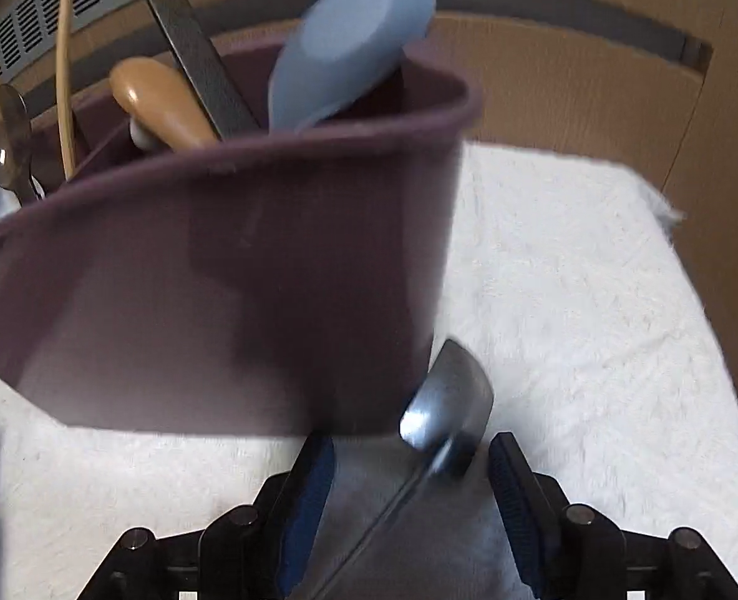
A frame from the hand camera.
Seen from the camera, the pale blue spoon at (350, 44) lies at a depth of 72 mm.
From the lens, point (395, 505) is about 104 mm away.
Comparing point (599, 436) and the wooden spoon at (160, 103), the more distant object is point (599, 436).
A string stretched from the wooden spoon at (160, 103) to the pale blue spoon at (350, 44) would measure 58 mm.
